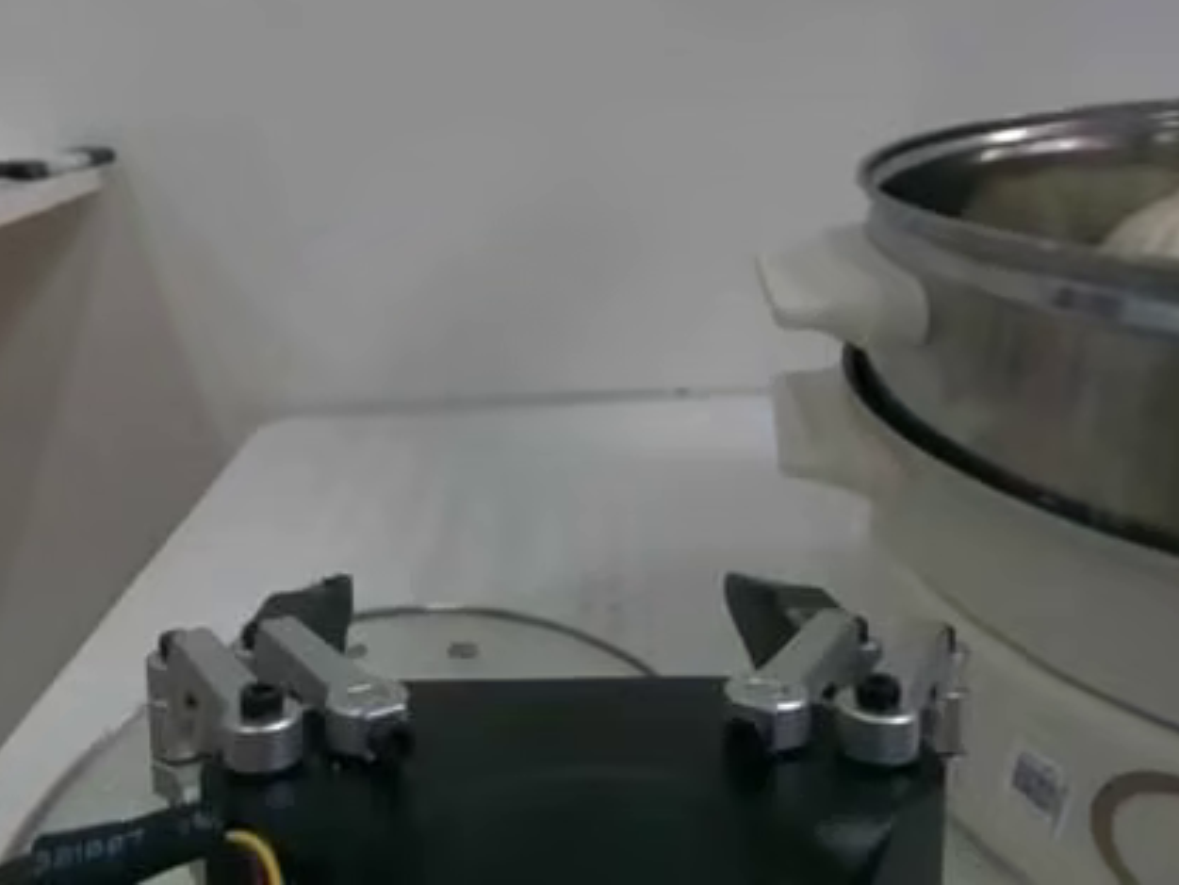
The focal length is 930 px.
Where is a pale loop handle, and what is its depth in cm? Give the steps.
Location: (843, 295)
Edge pixels: (767, 299), (916, 281)
Apparent span = sqrt((916 - 767)^2 + (299 - 281)^2) = 150 px
Actual span ≈ 4.4 cm
Distance from the camera = focal length * actual span / apparent span = 930 * 4.4 / 150 = 27.3 cm
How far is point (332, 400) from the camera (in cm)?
74.0
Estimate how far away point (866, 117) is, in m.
0.616
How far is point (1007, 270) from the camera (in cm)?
24.4
